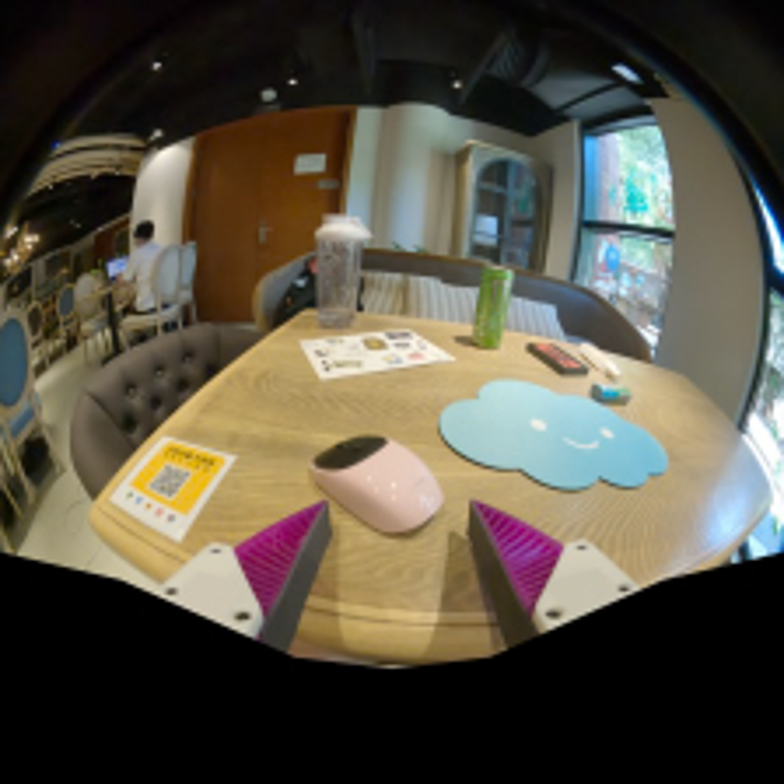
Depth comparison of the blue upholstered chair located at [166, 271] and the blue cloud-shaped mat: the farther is the blue upholstered chair.
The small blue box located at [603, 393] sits 39.0 cm from the camera.
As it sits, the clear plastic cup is 20.1 cm tall.
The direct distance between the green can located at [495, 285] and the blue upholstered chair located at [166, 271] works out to 256.0 cm.
